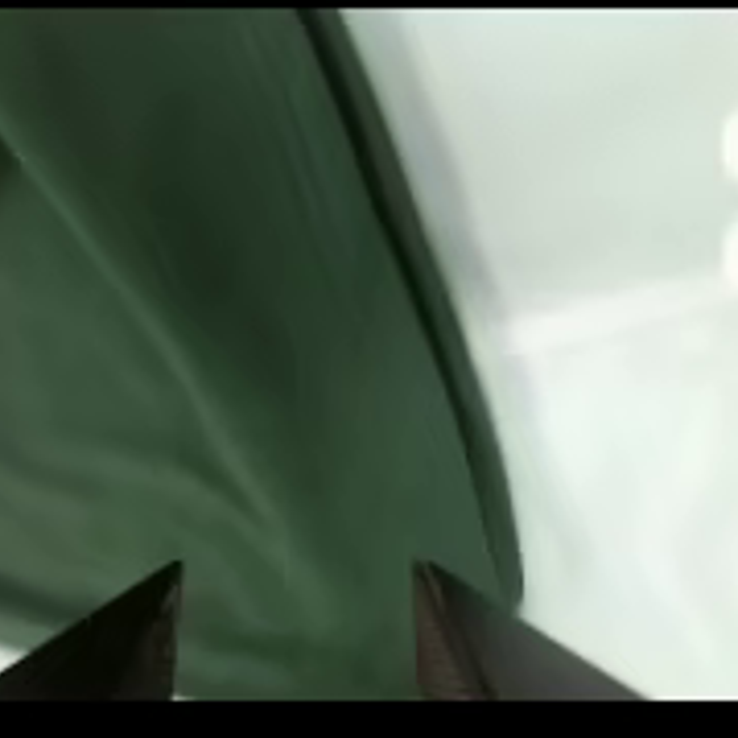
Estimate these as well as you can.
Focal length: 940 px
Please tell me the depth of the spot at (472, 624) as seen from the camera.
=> 16.0 cm.
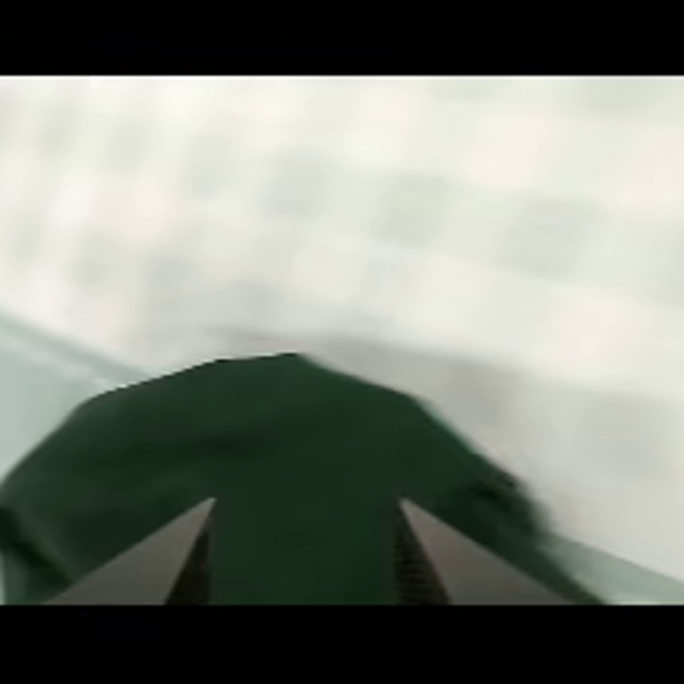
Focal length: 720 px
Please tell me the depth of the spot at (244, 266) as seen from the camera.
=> 45.0 cm.
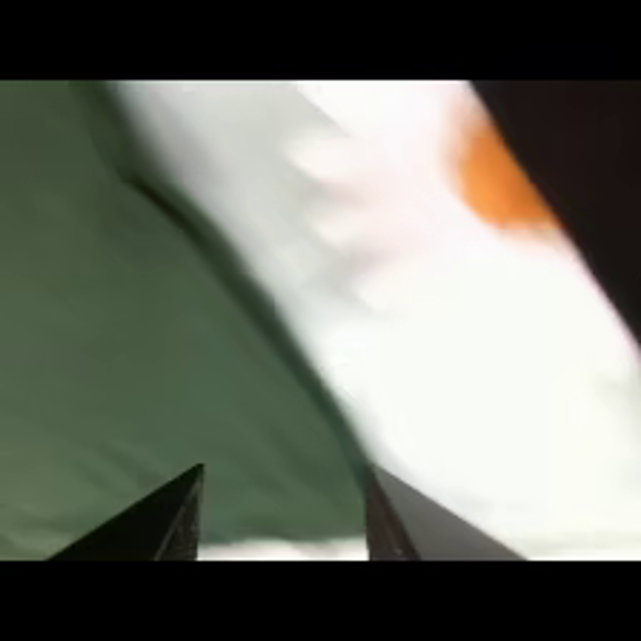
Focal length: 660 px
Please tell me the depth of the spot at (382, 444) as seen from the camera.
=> 25.0 cm.
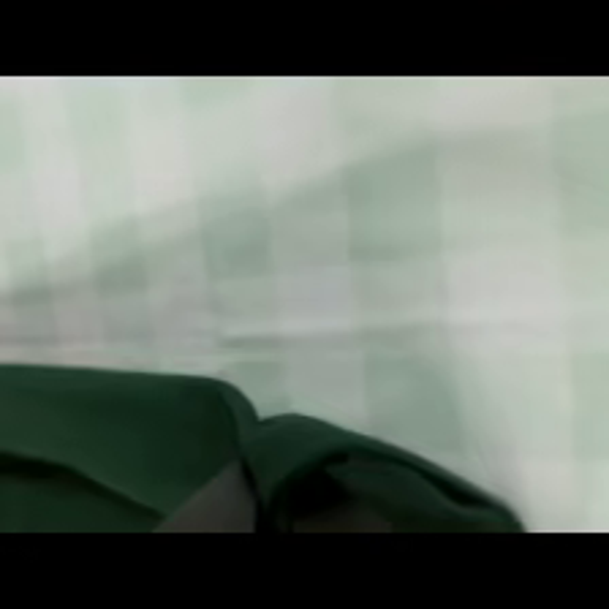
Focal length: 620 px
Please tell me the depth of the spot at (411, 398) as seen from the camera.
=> 25.4 cm.
